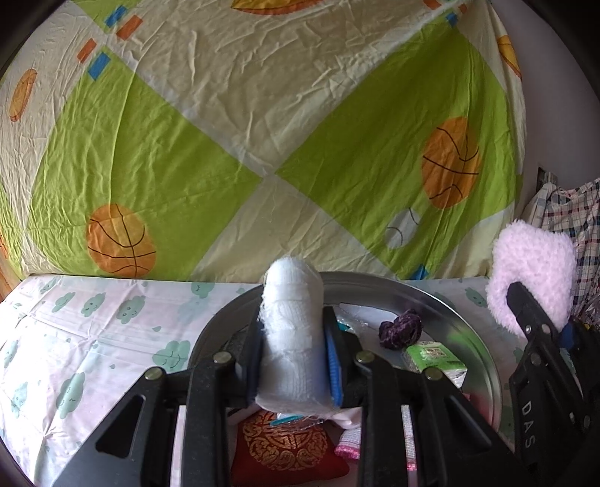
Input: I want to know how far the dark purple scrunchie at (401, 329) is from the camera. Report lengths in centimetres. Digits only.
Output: 20.2
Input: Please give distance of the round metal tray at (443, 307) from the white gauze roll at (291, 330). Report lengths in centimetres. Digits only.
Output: 20.7
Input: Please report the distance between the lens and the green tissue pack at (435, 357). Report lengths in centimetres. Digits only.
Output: 17.0
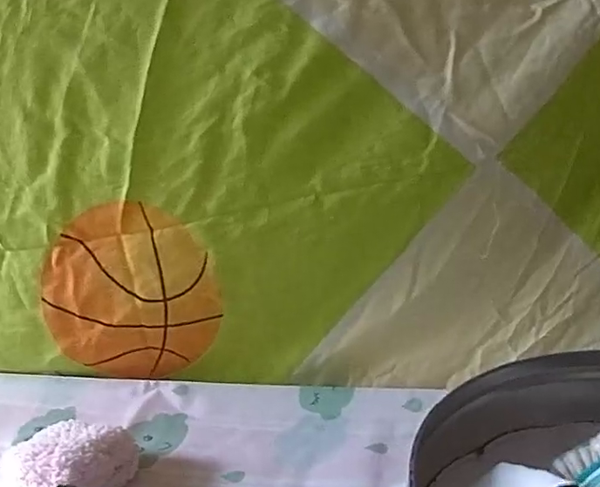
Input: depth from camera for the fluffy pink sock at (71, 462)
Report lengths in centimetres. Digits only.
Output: 24.4
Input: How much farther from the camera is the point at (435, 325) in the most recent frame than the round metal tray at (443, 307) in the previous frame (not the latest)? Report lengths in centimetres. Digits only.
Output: 16.4
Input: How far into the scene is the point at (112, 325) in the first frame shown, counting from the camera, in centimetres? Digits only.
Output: 24.4
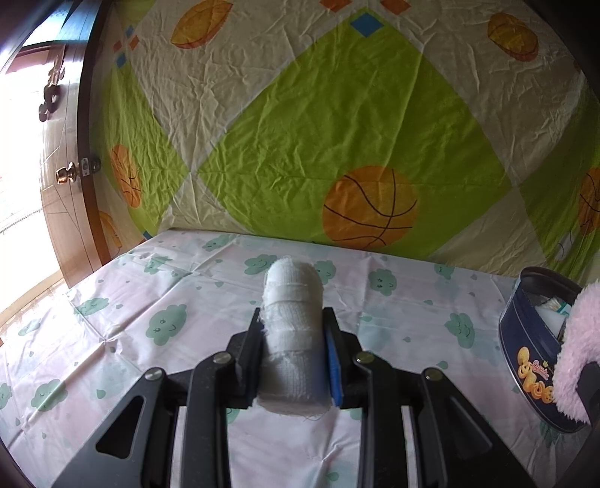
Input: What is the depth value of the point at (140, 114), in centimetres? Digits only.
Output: 34.5
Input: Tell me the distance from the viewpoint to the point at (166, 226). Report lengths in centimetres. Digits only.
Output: 48.3
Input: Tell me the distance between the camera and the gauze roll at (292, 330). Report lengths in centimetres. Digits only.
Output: 9.5
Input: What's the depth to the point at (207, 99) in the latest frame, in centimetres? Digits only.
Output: 30.4
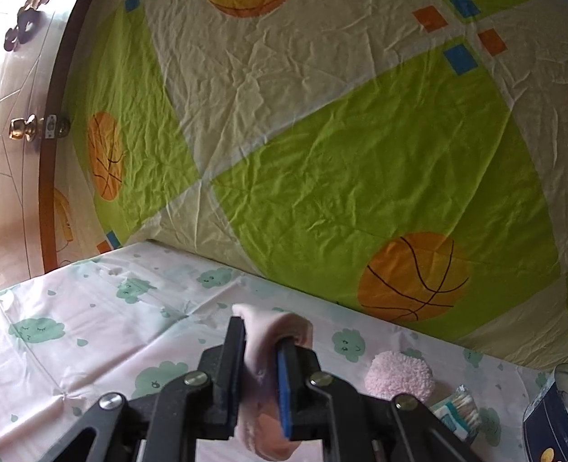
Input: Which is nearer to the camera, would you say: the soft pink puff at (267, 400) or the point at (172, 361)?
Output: soft pink puff at (267, 400)
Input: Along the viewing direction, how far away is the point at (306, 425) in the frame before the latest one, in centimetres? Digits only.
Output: 13.6
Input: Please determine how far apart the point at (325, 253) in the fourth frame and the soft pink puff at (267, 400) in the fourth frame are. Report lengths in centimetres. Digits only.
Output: 27.8
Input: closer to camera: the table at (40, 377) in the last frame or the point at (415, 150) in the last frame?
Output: table at (40, 377) in the last frame
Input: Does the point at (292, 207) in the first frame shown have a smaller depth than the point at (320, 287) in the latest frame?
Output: Yes.
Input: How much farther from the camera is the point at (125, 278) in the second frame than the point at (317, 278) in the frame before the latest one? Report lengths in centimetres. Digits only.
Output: 24.1
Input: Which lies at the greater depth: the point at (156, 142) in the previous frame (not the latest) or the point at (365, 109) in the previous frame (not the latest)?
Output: point at (156, 142) in the previous frame (not the latest)
